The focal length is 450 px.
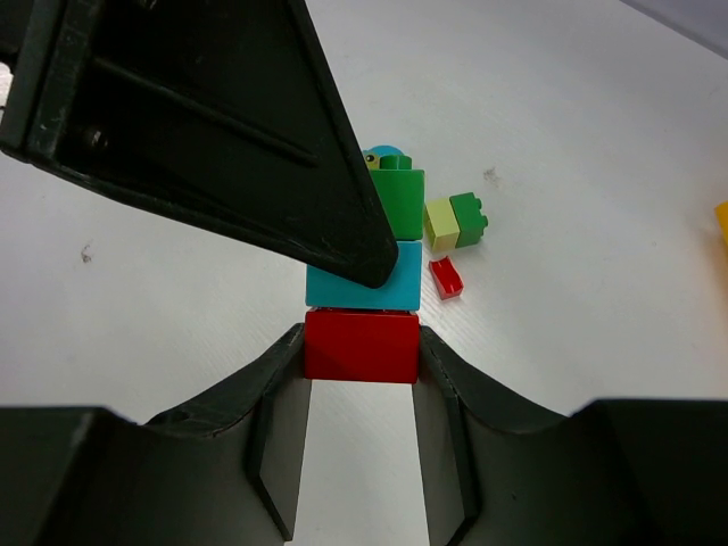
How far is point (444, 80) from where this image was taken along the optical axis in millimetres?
429

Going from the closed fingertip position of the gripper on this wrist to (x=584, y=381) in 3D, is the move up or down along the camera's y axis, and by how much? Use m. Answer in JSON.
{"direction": "down", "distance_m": 0.059}

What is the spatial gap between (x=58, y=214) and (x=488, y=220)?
1.241ft

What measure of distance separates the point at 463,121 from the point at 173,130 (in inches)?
14.09

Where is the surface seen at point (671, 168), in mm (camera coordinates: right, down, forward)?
(267, -88, 380)

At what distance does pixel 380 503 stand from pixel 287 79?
0.930 feet

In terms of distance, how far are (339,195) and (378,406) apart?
0.243 metres

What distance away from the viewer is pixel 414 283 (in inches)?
4.77

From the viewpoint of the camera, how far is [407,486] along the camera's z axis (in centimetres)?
30.2

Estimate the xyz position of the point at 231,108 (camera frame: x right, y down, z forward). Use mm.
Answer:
(-28, -36, 98)

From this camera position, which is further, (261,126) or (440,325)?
(440,325)

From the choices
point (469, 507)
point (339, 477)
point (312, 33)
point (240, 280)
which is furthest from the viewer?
point (240, 280)

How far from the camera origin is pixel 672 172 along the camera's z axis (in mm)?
379

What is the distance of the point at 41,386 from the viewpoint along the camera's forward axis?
341mm

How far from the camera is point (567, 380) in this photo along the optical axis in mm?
322

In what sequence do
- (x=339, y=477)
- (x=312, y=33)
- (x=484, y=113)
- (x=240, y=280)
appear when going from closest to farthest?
(x=312, y=33), (x=339, y=477), (x=240, y=280), (x=484, y=113)

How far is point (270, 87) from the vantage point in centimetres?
9.8

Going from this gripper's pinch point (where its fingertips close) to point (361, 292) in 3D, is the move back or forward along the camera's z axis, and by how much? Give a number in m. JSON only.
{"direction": "back", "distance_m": 0.027}

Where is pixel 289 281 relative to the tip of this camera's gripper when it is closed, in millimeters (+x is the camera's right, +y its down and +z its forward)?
(-57, -13, 212)

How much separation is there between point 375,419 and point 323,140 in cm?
25.5

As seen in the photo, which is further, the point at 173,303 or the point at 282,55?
the point at 173,303

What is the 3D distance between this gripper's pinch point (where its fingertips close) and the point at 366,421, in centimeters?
19.0

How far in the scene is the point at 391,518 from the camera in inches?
11.62

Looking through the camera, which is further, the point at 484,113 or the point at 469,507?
the point at 484,113

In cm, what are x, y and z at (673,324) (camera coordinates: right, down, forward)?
(23.5, 4.0, 33.1)

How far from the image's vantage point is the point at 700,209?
0.364 metres

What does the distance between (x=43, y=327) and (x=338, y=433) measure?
25.4 cm
